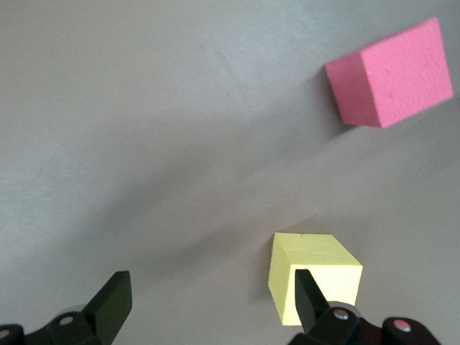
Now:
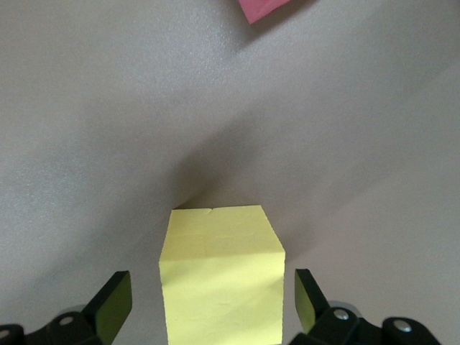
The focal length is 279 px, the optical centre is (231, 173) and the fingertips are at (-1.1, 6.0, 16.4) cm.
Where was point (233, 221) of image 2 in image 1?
[320, 244]
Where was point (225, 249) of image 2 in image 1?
[325, 261]
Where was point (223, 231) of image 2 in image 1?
[317, 250]
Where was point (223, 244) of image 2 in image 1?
[322, 257]
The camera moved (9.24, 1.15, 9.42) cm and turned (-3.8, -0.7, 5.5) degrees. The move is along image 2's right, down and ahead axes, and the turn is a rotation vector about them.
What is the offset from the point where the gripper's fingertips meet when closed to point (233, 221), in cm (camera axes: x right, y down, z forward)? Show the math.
Same point in image 1: (320, 244)
Lens distortion: small
Without the rotation = (320, 244) rotated by (3.8, 0.7, -5.5) degrees = (328, 216)
Disparity in x = 328 - 233 = 95 px
Pixels from centre = 328 - 231 = 97 px
Depth = (focal length × move right - pixels from centre × move ahead) / disparity = (279 × 9.24 - 97 × 9.42) / 95 = (2577.96 - 913.74) / 95 = 1664.22 / 95 = 17.5 cm
Right of the camera = (x - centre x) × depth / focal length = (233 - 231) × 17.5 / 279 = 0.1 cm
Down from the camera = (y - centre y) × depth / focal length = (221 - 173) × 17.5 / 279 = 3.0 cm
From the fingertips = (right, down, depth) - fingertips = (0.1, 3.0, 17.5) - (-1.1, 6.0, 16.4) = (1.2, -3.0, 1.1) cm
Between the fingers? no
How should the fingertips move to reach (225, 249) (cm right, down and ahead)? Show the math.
Same point in image 1: (325, 261)
Lens distortion: small
Without the rotation = (325, 261) rotated by (3.8, 0.7, -5.5) degrees = (334, 232)
Disparity in x = 334 - 225 = 109 px
Pixels from centre = 334 - 231 = 103 px
Depth = (focal length × move right - pixels from centre × move ahead) / disparity = (279 × 9.24 - 103 × 9.42) / 109 = (2577.96 - 970.26) / 109 = 1607.7 / 109 = 14.7 cm
Right of the camera = (x - centre x) × depth / focal length = (225 - 231) × 14.7 / 279 = -0.3 cm
Down from the camera = (y - centre y) × depth / focal length = (249 - 173) × 14.7 / 279 = 4.0 cm
From the fingertips = (right, down, depth) - fingertips = (-0.3, 4.0, 14.7) - (-1.1, 6.0, 16.4) = (0.8, -2.0, -1.7) cm
Between the fingers? no
